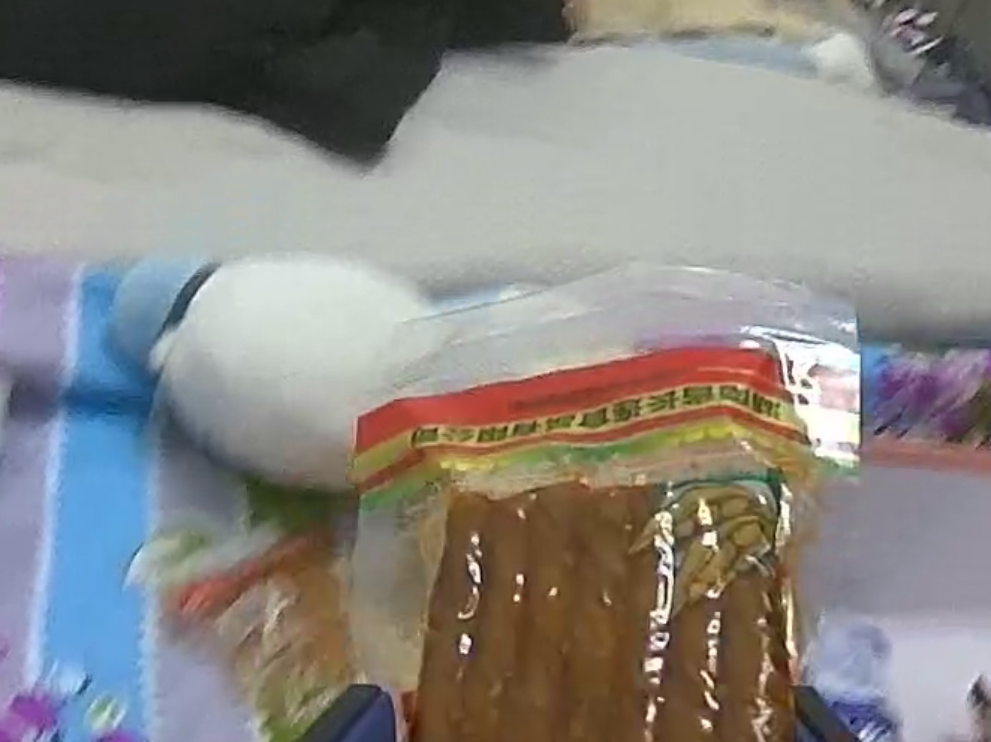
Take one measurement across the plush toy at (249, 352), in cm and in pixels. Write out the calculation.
Real size ≈ 10.2 cm
Endpoints: (205, 448), (295, 255)
Apparent size = sqrt((295 - 205)^2 + (448 - 255)^2) = 213 px
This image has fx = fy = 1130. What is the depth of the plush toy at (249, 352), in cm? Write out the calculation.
Depth = focal length * real size / apparent size = 1130 * 10.2 / 213 = 54.1 cm
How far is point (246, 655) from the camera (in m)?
0.460
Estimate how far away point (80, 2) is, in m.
0.667
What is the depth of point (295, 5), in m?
0.779
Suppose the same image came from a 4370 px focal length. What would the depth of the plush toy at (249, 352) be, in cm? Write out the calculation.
Depth = focal length * real size / apparent size = 4370 * 10.2 / 213 = 209.3 cm
